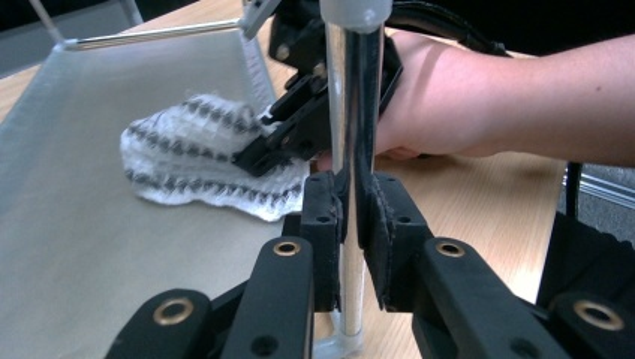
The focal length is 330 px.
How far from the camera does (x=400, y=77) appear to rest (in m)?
0.19

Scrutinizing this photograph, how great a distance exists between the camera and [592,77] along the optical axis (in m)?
0.19

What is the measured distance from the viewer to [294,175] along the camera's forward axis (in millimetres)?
237

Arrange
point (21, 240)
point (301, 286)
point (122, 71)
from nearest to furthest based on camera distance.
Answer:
point (301, 286), point (21, 240), point (122, 71)

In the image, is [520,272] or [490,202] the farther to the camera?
[490,202]

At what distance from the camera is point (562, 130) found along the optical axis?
199 mm

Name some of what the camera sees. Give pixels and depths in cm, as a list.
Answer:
- cloth [202,156]: 23.8 cm

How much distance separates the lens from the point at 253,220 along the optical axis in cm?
22.9

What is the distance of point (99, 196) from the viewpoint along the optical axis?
0.25m

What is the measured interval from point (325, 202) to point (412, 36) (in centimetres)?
16.0

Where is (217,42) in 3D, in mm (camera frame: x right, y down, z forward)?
(-138, -191, 450)

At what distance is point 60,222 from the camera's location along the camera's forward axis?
0.781ft

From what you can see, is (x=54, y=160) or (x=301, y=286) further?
(x=54, y=160)

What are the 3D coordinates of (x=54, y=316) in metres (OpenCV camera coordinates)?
(-0.153, 0.080, 0.188)

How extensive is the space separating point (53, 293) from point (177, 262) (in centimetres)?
7.5

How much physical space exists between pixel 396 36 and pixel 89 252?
24.8 centimetres

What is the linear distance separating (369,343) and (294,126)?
0.434ft

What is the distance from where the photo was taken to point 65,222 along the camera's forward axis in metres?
0.24
